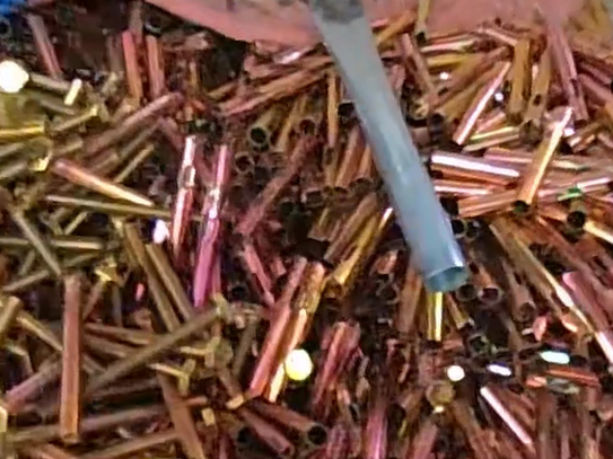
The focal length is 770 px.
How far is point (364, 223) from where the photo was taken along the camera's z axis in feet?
1.460

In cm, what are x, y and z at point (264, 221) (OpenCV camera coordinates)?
(-2.4, -0.4, 46.1)

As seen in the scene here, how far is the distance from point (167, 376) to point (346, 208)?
151mm

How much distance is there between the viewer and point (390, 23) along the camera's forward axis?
53.1cm

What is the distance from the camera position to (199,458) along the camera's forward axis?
0.364m

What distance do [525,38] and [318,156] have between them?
16.8 centimetres

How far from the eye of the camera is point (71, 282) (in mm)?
415

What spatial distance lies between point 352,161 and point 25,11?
247mm

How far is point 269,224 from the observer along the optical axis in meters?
0.459

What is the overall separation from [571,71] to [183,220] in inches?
9.97

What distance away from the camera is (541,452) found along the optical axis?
410 mm

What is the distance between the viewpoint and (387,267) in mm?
429

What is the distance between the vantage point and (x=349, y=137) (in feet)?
1.568

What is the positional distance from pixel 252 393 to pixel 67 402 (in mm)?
109

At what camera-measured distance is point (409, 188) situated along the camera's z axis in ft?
1.363

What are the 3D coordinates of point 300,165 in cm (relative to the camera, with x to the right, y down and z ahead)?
(-0.3, -3.7, 46.6)

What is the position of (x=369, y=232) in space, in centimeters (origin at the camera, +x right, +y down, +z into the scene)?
(3.6, 0.3, 44.0)
